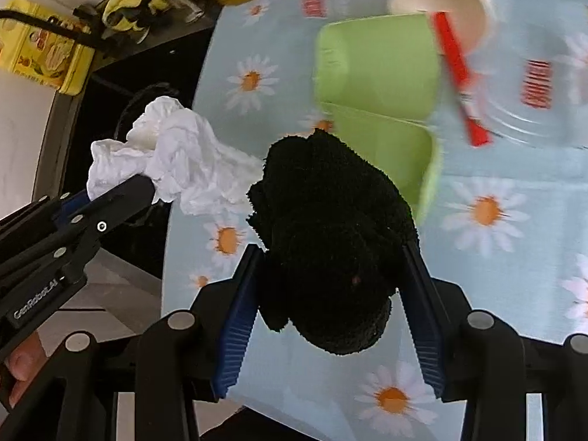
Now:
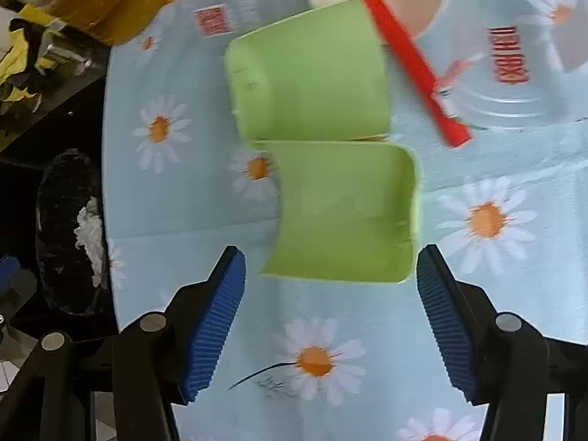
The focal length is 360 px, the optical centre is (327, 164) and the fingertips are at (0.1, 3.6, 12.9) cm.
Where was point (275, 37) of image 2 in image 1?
[359, 29]
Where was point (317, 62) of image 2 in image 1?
[386, 56]
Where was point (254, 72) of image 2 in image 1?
[337, 53]
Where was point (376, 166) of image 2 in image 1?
[409, 144]
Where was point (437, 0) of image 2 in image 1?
[482, 30]
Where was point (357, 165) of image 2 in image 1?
[396, 141]
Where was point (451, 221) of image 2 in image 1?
[457, 203]
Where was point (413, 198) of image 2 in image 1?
[429, 177]
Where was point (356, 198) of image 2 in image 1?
[391, 166]
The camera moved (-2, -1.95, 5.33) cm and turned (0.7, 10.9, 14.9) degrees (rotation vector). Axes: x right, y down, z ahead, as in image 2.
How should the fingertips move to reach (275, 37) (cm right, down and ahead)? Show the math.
In image 1: (359, 29)
Lens distortion: too large to triangulate
Estimated depth ~ 18.9 cm
Right of the camera ~ -2.9 cm
Down from the camera ~ -7.1 cm
From the fingertips = (right, down, depth) - fingertips = (-2.9, -7.1, 18.9) - (0.1, 3.6, 12.9) = (-3.0, -10.7, 6.0) cm
If I closed now, would that point be between the fingertips? no
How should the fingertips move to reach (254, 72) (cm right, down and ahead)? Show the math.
In image 1: (337, 53)
Lens distortion: too large to triangulate
Estimated depth ~ 20.3 cm
Right of the camera ~ -4.3 cm
Down from the camera ~ -5.4 cm
From the fingertips = (right, down, depth) - fingertips = (-4.3, -5.4, 20.3) - (0.1, 3.6, 12.9) = (-4.4, -9.0, 7.4) cm
If I closed now, would that point be between the fingertips? no
